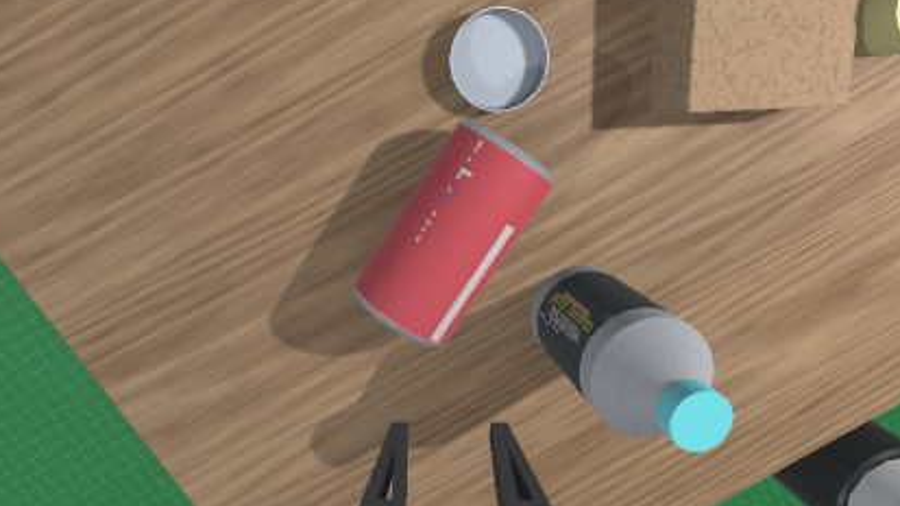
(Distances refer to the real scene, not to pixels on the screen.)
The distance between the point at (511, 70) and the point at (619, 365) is 19 cm.
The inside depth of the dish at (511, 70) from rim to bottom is 1 cm.
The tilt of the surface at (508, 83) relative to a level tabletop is 0°.
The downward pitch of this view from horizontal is 74°.
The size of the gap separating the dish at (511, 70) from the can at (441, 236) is 1 cm.
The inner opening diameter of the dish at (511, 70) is 6 cm.
